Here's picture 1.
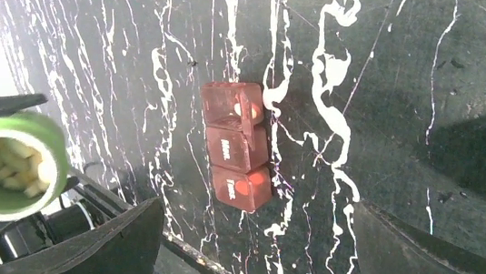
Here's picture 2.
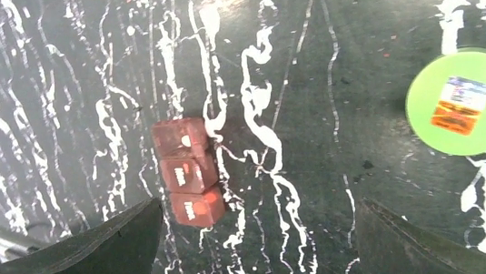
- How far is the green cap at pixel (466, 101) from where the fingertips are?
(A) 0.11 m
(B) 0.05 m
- A
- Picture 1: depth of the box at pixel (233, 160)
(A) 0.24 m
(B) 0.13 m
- A
